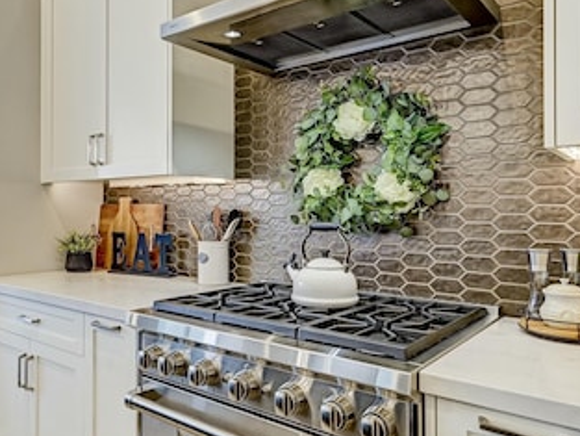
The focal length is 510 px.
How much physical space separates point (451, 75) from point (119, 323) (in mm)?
1356

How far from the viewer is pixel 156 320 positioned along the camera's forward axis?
152 cm

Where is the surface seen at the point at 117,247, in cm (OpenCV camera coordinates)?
(-91, 16, 263)

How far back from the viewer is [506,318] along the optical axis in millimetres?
1557

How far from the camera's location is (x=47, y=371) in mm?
1904

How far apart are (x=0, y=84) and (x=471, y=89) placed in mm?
2076

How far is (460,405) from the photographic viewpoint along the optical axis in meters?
1.02

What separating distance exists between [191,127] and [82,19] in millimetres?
830

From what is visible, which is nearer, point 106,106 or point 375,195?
point 375,195

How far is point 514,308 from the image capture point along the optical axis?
1579mm

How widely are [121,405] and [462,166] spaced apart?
1.36 metres

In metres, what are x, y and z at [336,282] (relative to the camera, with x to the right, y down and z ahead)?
(0.14, 0.20, 1.54)

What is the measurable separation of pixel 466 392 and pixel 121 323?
1088 mm

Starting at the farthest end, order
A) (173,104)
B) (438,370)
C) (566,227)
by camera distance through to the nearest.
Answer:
(173,104) → (566,227) → (438,370)

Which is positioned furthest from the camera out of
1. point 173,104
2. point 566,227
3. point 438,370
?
point 173,104

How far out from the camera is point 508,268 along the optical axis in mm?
1592

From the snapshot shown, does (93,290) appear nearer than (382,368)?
No

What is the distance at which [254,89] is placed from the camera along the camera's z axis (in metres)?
2.20

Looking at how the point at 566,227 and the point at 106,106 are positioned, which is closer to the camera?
the point at 566,227

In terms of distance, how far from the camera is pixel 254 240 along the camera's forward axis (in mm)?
2178

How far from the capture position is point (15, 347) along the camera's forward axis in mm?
2072

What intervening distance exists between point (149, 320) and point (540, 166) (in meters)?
1.26

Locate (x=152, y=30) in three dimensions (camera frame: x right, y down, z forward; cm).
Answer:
(-55, -74, 201)
